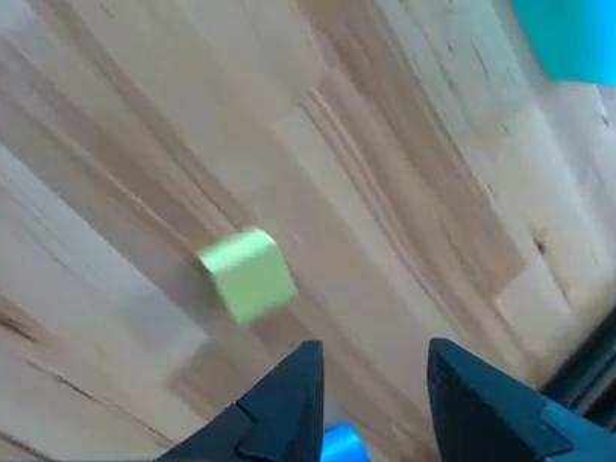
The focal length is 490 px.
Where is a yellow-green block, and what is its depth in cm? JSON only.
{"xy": [242, 260], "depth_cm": 20.6}
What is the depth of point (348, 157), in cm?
24.6
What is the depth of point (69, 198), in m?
0.20
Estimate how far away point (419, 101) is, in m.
0.26
